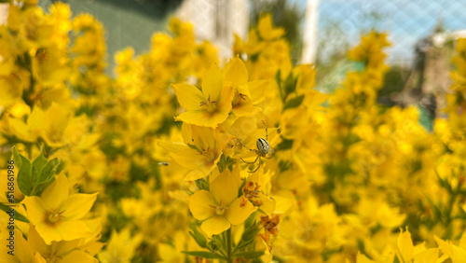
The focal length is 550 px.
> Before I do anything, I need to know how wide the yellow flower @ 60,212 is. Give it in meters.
0.026 m
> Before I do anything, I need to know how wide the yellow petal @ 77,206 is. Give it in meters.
0.010 m
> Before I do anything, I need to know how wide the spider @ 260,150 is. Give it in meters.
0.012 m
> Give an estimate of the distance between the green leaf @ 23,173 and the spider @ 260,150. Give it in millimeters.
91 mm
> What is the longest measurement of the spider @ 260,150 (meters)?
0.019 m
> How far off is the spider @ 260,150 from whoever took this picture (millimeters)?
214 mm
